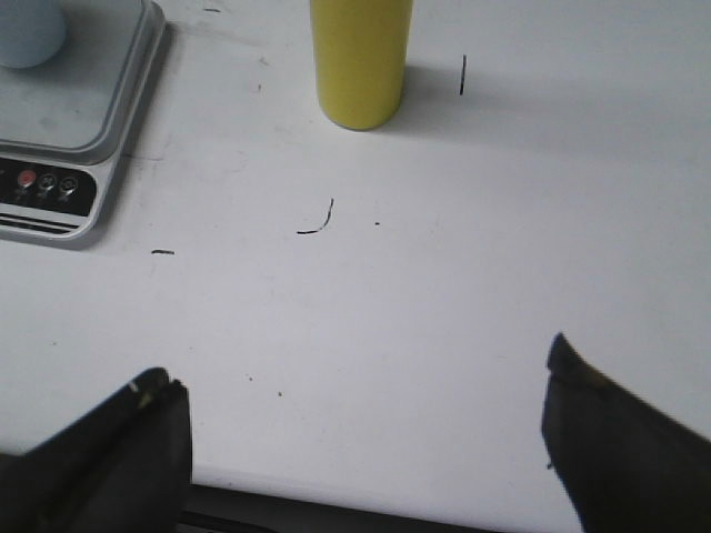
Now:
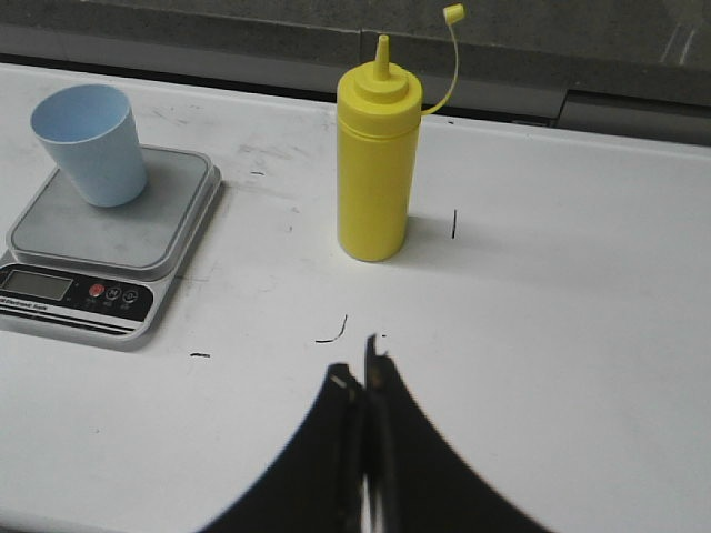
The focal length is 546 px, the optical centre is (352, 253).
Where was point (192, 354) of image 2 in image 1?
[153, 251]
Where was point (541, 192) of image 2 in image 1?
[572, 28]
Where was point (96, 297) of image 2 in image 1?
[27, 187]
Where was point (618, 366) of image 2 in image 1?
[646, 251]
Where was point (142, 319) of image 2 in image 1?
[87, 213]
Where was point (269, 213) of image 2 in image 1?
[232, 67]
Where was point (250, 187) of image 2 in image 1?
[204, 30]
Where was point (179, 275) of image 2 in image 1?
[126, 153]
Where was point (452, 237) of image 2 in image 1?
[460, 93]
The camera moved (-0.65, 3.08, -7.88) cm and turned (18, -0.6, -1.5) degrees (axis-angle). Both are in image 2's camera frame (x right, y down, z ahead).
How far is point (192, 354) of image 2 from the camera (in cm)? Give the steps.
In image 1: (153, 251)
Lens distortion: small
Corrected for the turn = (153, 251) rotated by (-18, 0.6, 1.5) degrees = (148, 422)
Disparity in y = 422 − 354 = 68 px
Pixels from centre = 422 − 253 = 169 px
Depth = (focal length × move down − pixels from centre × move ahead) / disparity = (546 × 3.08 − 169 × (-7.88)) / 68 = (1681.68 − (-1331.72)) / 68 = 3013.4 / 68 = 44.3 cm
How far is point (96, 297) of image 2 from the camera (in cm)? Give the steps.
In image 1: (27, 187)
Lens distortion: small
Corrected for the turn = (27, 187) rotated by (-18, 0.6, 1.5) degrees = (31, 351)
Disparity in x = 31 − 96 = -65 px
Pixels from centre = 31 − 352 = -321 px
Depth = (focal length × move right − pixels from centre × move ahead) / disparity = (546 × (-0.65) − (-321) × (-7.88)) / (-65) = (-354.9 − 2529.48) / (-65) = -2884.38 / (-65) = 44.4 cm
